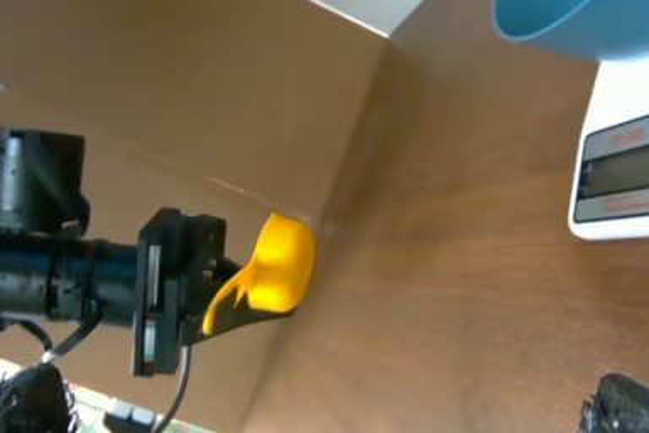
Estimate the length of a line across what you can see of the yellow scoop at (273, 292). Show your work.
Actual size ≈ 4.2 cm
Endpoints: (241, 270), (293, 306)
Size in the image = sqrt((293 - 241)^2 + (306 - 270)^2) = 63 px
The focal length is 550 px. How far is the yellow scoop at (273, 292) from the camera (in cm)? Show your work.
Depth = focal length * actual size / size in the image = 550 * 4.2 / 63 = 36.7 cm
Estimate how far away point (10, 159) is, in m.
0.339
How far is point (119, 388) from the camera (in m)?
0.911
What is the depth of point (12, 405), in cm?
7.9
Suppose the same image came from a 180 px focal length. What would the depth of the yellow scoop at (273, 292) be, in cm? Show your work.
Depth = focal length * actual size / size in the image = 180 * 4.2 / 63 = 12.0 cm
